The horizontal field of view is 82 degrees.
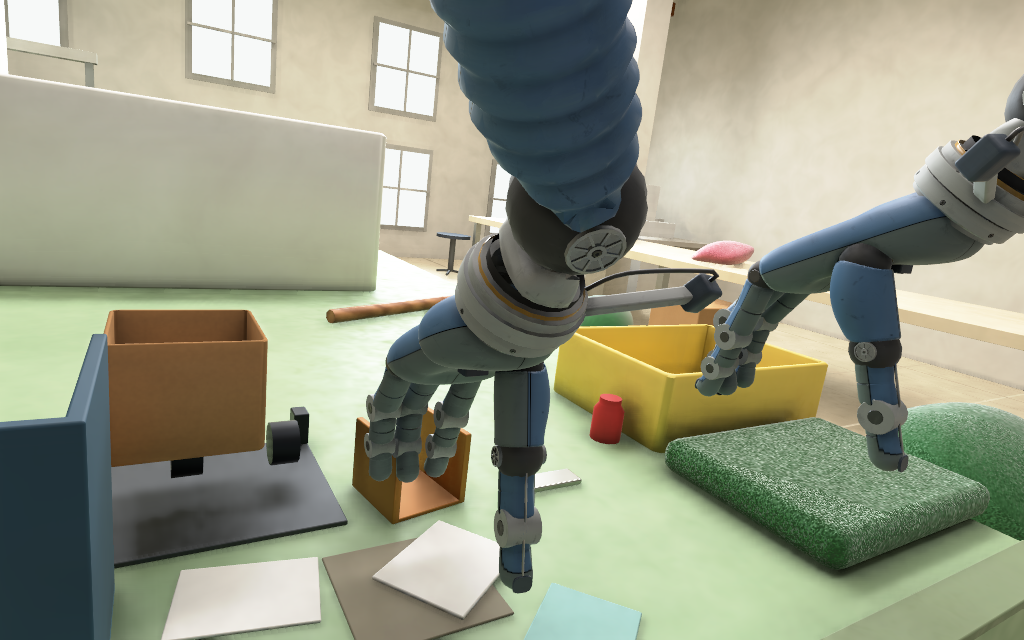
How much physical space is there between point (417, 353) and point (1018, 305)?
255.40 inches

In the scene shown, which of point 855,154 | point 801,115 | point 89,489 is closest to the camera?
point 89,489

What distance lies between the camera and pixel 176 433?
0.573 meters

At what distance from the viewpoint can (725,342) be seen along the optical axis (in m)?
0.608

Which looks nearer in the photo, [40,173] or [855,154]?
[40,173]

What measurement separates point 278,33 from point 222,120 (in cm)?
683.9

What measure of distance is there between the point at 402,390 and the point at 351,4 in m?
8.524

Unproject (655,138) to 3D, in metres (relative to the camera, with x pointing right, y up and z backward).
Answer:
(2.144, 2.712, -8.850)

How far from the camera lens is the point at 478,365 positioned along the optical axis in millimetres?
400

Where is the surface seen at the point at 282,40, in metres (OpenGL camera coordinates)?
(-2.868, 3.493, -7.403)

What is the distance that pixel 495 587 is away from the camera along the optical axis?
57.4cm

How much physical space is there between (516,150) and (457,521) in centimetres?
51.4

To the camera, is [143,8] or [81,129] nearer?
[81,129]

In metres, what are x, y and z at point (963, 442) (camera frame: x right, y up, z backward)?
(1.735, -0.471, -2.276)

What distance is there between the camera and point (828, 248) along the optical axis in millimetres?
512

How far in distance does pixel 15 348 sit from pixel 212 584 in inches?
32.60

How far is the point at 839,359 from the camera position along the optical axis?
5481 mm

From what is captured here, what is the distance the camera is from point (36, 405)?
2.761 ft

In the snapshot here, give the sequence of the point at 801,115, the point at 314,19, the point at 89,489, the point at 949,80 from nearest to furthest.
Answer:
1. the point at 89,489
2. the point at 949,80
3. the point at 801,115
4. the point at 314,19

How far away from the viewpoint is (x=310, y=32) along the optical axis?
7.539 meters

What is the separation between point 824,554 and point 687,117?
8.526m

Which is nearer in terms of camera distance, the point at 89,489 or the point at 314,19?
the point at 89,489

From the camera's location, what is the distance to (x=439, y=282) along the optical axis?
7.451 ft
